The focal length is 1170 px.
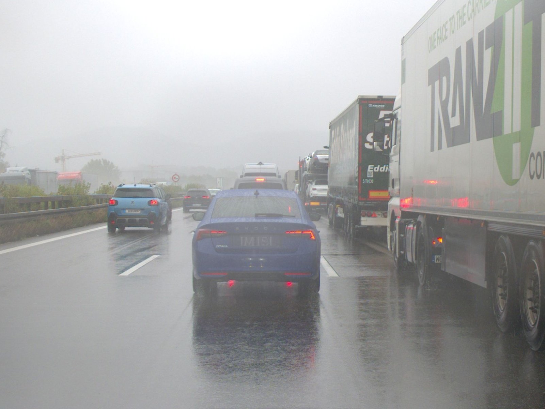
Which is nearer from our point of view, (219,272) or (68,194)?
(219,272)

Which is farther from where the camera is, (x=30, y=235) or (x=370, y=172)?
(x=30, y=235)

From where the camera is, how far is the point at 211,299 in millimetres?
15407

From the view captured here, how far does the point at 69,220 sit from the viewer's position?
39703 millimetres

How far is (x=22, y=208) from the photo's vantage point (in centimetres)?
3346

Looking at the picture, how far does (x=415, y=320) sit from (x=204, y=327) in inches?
657

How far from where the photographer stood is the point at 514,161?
11.2 m

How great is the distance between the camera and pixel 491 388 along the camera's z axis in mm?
6209

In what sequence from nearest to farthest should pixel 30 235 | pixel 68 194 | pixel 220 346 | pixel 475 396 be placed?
pixel 475 396
pixel 220 346
pixel 30 235
pixel 68 194

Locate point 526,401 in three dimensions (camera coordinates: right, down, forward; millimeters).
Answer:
(1348, 1038, 6192)

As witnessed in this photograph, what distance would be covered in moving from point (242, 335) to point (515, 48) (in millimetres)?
5478

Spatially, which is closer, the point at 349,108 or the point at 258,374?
the point at 258,374

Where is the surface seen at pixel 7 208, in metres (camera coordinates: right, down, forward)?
(-7.55, 0.10, 33.22)

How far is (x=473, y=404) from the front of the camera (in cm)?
627

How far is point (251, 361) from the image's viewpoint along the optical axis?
14960mm

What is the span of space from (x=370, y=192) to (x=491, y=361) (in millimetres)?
24952

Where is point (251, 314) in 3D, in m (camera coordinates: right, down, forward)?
(-0.27, 1.39, 14.88)

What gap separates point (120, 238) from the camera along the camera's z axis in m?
37.3

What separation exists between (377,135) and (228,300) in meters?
16.7

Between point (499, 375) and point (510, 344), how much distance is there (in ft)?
0.66

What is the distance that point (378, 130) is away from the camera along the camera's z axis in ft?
102

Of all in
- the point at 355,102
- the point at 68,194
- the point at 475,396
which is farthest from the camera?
the point at 68,194

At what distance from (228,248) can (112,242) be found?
895 inches
